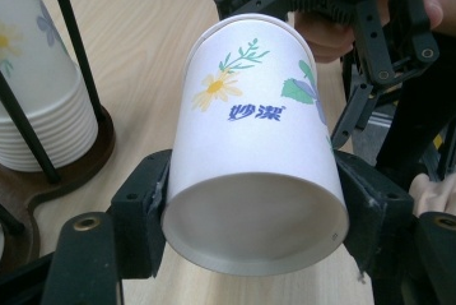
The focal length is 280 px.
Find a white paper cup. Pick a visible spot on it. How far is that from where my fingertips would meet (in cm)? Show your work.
Where the fingertips would meet: at (246, 170), depth ≈ 11.4 cm
White paper cup: at (255, 217), depth ≈ 7.7 cm
Ahead = object depth − fingertip depth = 7.7 − 11.4 = -3.7 cm
Right of the fingertips ≈ -0.1 cm
Down from the fingertips ≈ 1.1 cm
Straight-line distance = √(ahead² + right² + down²) = √((-3.7)² + (-0.1)² + 1.1²) = 3.9 cm
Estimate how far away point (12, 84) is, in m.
0.14
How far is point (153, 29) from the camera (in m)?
0.36
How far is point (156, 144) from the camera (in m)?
0.24
